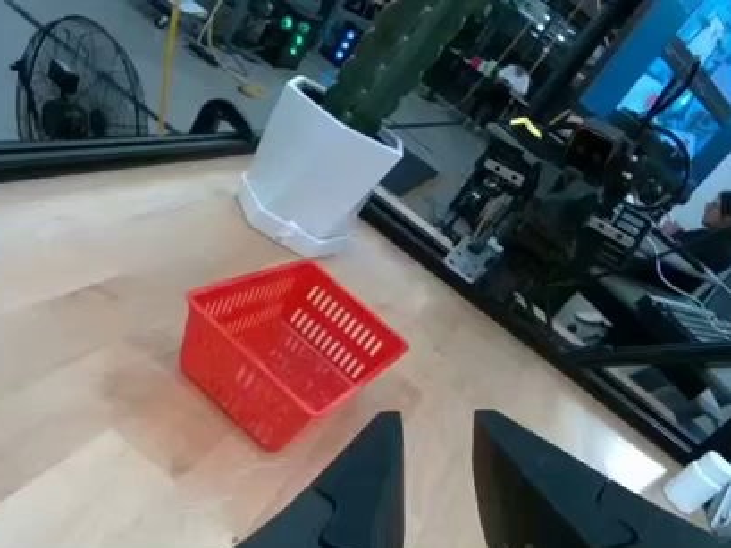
(1) Tell me which way, left or right, the TCP should go for the red basket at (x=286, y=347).
Solution: From what I can see, left.
(2) Estimate how much forward motion is left before the fingertips come level with the red basket. Use millimetres.
Solution: Looks like 338 mm.
